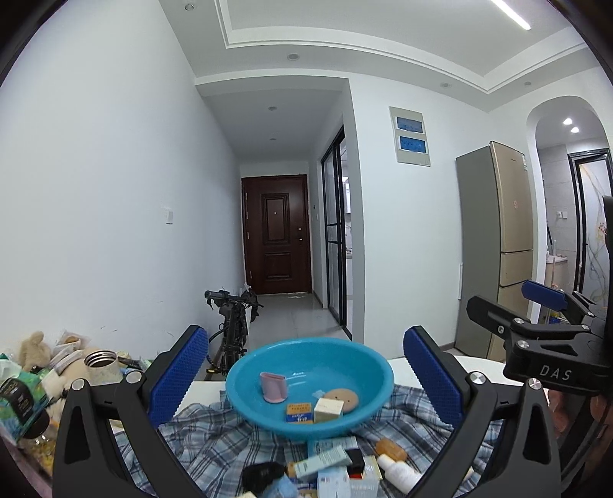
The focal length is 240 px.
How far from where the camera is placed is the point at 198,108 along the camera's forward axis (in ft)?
5.04

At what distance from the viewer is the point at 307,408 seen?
418 mm

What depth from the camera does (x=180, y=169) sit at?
133.8 centimetres

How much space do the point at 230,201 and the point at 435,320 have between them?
9.359 feet

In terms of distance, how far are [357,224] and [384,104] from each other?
103.6 centimetres

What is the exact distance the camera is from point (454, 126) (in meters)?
1.61

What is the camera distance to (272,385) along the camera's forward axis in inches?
18.57

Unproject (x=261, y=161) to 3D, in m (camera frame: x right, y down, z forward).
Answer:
(-0.806, -1.757, 3.960)

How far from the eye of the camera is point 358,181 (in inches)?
64.54

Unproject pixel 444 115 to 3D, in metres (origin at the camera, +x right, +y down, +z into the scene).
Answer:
(1.274, -1.314, 1.587)

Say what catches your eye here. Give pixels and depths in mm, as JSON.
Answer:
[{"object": "plaid cloth", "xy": [207, 444], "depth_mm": 309}, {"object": "pink cup", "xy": [273, 387], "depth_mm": 471}, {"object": "blue basin", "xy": [360, 412], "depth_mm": 311}]

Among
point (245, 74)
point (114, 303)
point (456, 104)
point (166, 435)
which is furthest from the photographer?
point (456, 104)

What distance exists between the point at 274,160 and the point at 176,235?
10.358ft

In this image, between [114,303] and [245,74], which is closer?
[114,303]

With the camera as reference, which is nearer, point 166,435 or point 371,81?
point 166,435

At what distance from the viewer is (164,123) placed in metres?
1.01

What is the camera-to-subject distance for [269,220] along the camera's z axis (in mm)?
4160

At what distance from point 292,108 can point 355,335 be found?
2.31 metres
